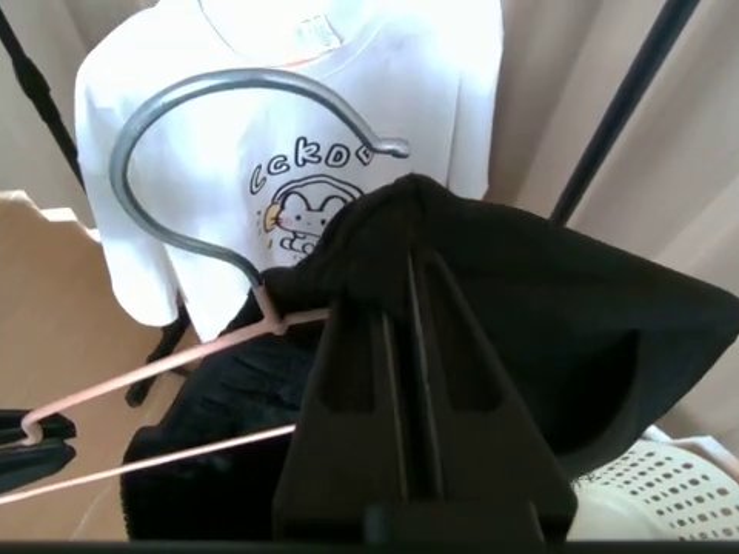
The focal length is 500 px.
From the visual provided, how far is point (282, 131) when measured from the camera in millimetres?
539

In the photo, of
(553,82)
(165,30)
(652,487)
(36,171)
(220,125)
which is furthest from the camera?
(36,171)

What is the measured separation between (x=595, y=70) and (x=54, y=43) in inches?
34.52

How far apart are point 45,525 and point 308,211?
983mm

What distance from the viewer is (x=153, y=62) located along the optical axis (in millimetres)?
411

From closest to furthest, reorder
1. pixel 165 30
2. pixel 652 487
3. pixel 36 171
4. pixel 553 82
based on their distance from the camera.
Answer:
1. pixel 165 30
2. pixel 553 82
3. pixel 652 487
4. pixel 36 171

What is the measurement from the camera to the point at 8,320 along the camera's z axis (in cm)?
133.9

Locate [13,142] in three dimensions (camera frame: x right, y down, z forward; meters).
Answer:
(-0.908, -0.343, 1.220)

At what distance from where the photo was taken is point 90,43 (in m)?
0.82

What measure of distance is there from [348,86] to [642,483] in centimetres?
105.9

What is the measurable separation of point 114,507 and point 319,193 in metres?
0.94

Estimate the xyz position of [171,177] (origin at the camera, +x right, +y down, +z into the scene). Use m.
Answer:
(-0.203, -0.102, 0.499)

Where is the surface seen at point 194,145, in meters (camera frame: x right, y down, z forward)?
(-0.174, -0.131, 0.486)

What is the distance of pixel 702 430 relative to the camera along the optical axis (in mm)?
1210

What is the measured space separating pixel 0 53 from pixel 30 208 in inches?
31.02

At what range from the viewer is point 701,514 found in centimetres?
101.8

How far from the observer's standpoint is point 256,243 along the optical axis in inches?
24.98

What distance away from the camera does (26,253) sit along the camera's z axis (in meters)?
1.48

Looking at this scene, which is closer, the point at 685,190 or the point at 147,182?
the point at 147,182

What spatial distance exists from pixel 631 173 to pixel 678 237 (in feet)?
0.38

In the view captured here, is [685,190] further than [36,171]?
No

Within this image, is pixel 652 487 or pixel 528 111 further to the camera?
pixel 652 487

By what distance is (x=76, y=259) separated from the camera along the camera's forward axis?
1482 millimetres
